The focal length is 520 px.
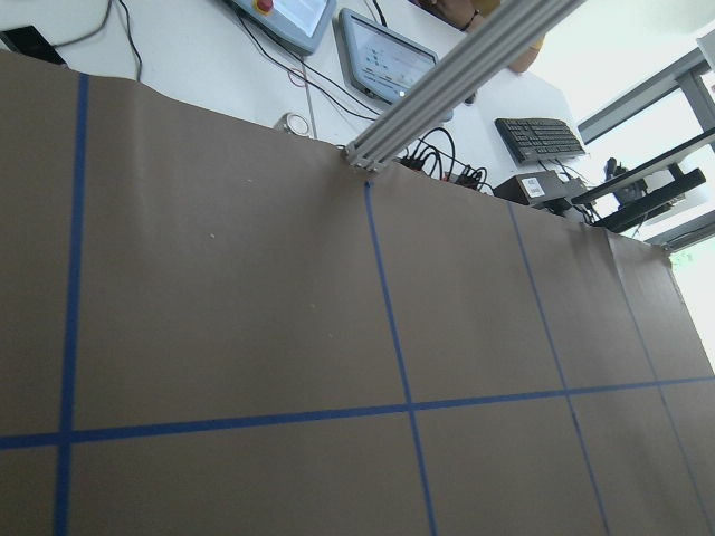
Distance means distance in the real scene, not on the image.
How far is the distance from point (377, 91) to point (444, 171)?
223 millimetres

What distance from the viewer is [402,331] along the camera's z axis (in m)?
0.727

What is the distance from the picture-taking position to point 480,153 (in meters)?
1.321

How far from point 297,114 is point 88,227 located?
51.4 centimetres

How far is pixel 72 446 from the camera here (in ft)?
1.411

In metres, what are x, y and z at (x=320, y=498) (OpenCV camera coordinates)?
(-0.040, 0.242, 0.549)

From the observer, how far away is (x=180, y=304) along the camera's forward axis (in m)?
0.539

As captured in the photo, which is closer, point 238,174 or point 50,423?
point 50,423

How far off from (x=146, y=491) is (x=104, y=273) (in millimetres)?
207

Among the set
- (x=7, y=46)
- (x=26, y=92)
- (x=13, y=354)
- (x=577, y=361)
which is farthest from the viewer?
(x=577, y=361)

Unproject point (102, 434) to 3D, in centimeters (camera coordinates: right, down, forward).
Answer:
(-22.0, 14.3, 44.7)

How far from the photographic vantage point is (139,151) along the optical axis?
0.581 metres

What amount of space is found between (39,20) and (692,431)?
1474 mm

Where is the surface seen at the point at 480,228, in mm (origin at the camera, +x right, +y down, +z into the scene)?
(229, -78, 964)

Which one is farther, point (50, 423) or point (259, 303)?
point (259, 303)

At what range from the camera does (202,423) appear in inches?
19.86

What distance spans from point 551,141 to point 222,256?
4.187 feet

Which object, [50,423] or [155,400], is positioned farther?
[155,400]

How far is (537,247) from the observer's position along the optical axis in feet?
3.512

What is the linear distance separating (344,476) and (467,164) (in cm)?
87.3

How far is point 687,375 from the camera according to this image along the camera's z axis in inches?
51.08

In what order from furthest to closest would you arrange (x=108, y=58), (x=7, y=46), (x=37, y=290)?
(x=108, y=58) → (x=7, y=46) → (x=37, y=290)

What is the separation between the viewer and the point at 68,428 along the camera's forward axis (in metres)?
0.434
